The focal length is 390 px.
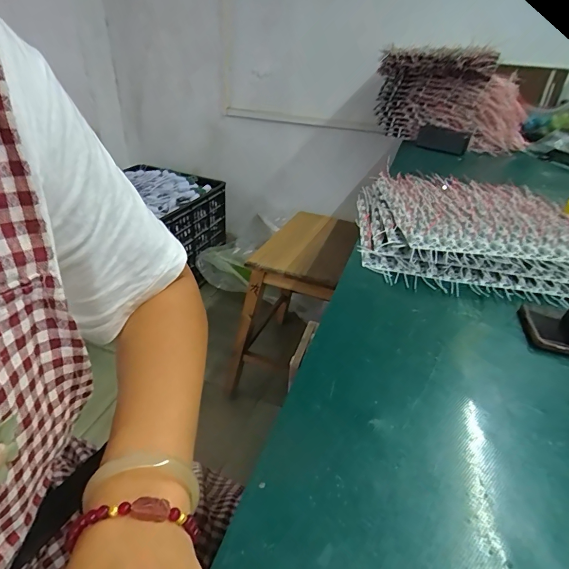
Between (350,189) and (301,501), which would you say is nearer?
(301,501)

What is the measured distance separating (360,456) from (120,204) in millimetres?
251

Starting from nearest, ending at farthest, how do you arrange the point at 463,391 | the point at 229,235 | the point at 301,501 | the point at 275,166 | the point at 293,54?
the point at 301,501, the point at 463,391, the point at 293,54, the point at 275,166, the point at 229,235

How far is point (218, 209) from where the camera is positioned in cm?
166.1

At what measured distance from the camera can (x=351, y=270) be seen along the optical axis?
50.4 centimetres

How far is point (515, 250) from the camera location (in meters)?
0.495

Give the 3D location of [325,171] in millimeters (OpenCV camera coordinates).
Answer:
(154, -424, 1448)

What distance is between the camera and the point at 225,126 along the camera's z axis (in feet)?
5.101

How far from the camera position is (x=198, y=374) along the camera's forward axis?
0.305 meters

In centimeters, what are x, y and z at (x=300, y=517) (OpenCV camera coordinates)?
(1.0, 14.8, 24.5)

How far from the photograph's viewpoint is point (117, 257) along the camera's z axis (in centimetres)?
28.2

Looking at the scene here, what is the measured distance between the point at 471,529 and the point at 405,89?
110.1 cm

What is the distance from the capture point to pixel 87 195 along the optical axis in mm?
245

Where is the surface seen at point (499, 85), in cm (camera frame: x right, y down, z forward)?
(53.8, -49.8, 96.5)

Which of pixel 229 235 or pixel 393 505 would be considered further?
pixel 229 235

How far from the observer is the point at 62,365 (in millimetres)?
208

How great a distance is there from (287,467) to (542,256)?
0.425 metres

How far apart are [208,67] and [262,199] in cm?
53.4

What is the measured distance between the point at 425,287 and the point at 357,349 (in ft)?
0.509

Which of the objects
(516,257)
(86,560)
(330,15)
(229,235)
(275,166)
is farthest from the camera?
(229,235)

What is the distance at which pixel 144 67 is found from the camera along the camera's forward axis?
59.75 inches

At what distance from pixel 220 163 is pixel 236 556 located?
157.0 cm

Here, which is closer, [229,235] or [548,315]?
[548,315]
